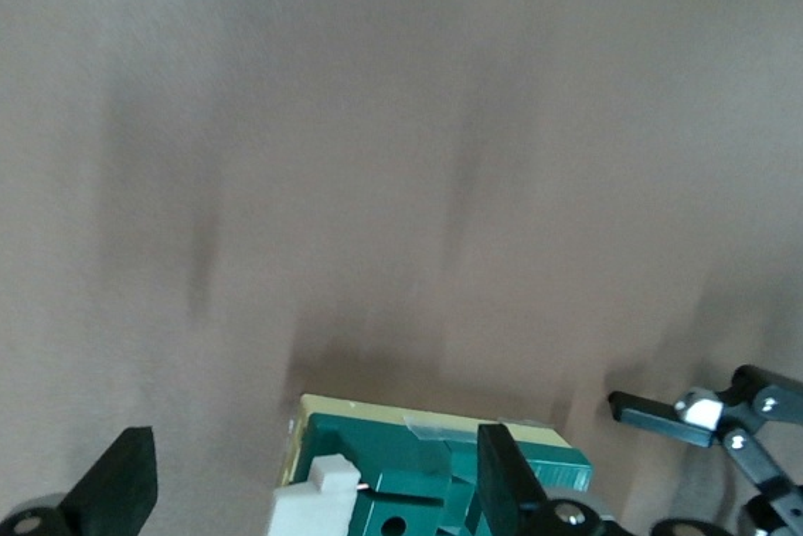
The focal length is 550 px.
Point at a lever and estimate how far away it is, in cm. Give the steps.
Position in the image: (315, 515)
Opposite edges: (273, 498), (348, 523)
Size in pixels = √((348 − 273)² + (523 − 498)²) = 79 px
True size ≈ 2.6 cm
Distance = focal length × true size / size in pixels = 550 × 2.6 / 79 = 18.1 cm
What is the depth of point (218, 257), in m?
0.20
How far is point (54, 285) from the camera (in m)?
0.19
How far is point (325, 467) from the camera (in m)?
0.18
